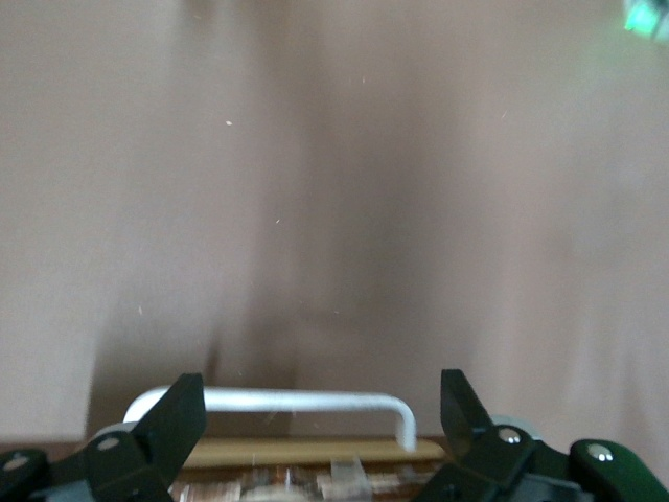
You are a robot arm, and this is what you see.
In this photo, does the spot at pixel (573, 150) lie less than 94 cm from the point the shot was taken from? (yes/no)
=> yes
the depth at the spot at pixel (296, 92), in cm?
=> Close to 40.0 cm.
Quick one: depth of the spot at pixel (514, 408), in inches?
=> Depth: 16.9 in.
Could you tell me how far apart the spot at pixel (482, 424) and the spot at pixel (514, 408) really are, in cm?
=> Around 36.5 cm.
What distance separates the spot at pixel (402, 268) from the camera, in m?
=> Roughly 0.414 m.
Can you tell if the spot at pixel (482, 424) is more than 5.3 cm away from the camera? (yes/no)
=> yes
